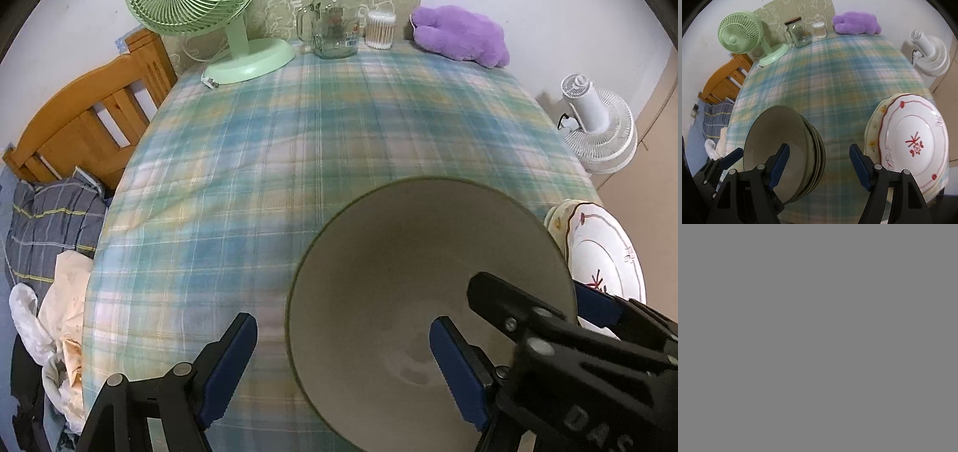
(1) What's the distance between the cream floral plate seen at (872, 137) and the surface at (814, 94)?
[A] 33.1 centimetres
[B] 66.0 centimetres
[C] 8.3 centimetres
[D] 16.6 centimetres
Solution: D
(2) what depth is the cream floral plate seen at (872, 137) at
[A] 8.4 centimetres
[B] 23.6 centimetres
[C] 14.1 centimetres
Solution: C
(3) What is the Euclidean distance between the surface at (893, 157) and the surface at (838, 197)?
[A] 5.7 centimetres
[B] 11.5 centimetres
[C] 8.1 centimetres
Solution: B
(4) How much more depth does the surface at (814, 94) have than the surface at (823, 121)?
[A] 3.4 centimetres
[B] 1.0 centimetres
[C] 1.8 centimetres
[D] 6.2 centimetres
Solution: A
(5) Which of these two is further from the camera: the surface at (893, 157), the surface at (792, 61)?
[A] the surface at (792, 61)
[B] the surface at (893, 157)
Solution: A
